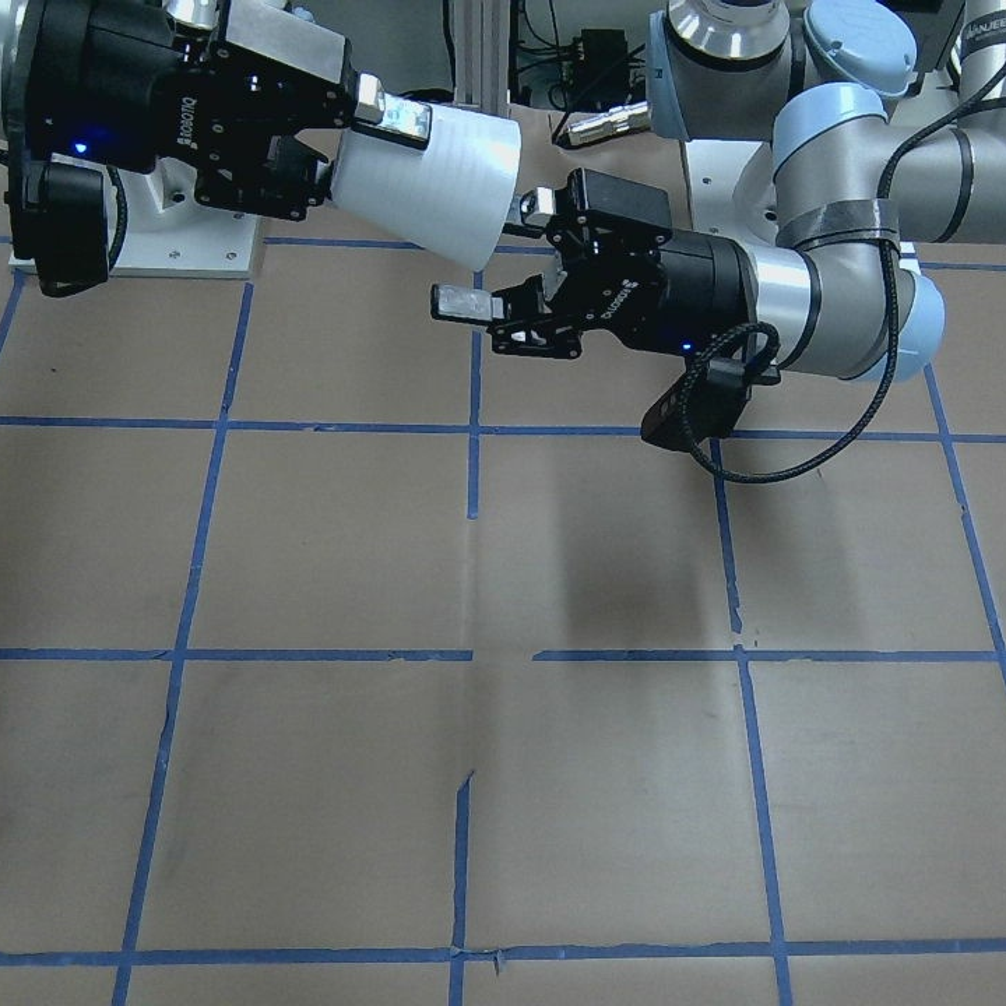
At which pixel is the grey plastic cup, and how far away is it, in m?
(453, 200), 0.492 m
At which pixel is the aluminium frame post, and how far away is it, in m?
(481, 27), 1.090 m
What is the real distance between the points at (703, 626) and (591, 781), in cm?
17.2
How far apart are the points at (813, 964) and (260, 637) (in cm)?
52.3
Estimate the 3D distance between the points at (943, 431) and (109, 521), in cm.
82.1
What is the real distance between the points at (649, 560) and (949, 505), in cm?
30.5
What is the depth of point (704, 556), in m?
0.910
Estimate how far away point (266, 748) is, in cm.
80.4
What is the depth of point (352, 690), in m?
0.831
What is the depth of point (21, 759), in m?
0.792
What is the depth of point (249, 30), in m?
0.416
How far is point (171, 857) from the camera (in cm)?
75.9
